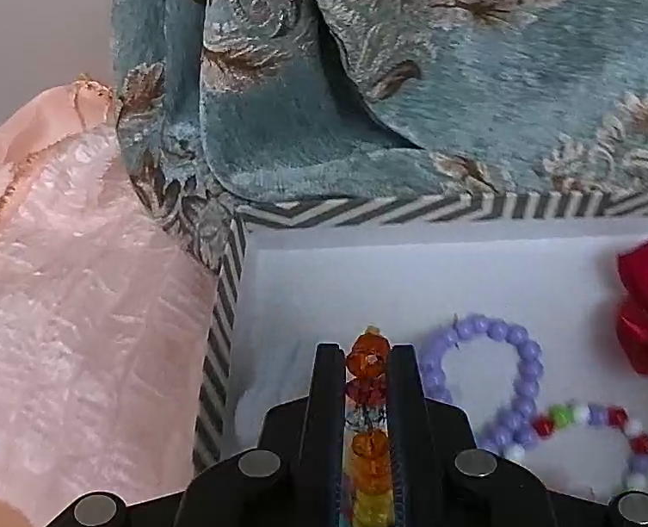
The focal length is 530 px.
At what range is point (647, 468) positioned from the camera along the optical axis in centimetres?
19.0

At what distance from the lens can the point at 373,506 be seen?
12.1 centimetres

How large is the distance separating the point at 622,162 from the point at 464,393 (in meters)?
0.15

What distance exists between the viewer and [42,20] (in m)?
0.34

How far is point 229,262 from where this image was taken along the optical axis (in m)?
0.24

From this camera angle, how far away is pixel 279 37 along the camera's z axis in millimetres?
235

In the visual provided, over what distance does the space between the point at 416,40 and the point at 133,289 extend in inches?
7.80

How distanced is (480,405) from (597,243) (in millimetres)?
107

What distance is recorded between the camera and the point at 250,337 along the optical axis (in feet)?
0.80

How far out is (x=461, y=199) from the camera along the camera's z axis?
0.24 m

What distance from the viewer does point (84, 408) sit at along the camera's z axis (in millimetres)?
238

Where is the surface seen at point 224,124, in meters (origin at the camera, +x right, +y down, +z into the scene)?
(-0.051, -0.070, 0.259)

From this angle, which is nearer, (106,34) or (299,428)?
(299,428)

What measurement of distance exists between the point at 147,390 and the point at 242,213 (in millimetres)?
97

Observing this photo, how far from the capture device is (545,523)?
2.51 inches

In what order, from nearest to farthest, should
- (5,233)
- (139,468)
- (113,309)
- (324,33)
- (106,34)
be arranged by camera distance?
(139,468), (324,33), (113,309), (5,233), (106,34)

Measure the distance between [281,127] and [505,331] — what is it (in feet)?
0.50

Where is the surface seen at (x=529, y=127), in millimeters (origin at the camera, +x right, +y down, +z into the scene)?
(110, -73, 265)

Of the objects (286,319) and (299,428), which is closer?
(299,428)

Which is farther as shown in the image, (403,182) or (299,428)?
(403,182)

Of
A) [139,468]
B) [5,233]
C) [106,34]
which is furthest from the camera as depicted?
[106,34]

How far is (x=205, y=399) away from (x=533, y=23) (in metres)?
0.23

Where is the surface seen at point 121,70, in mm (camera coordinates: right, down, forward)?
(-107, -99, 250)
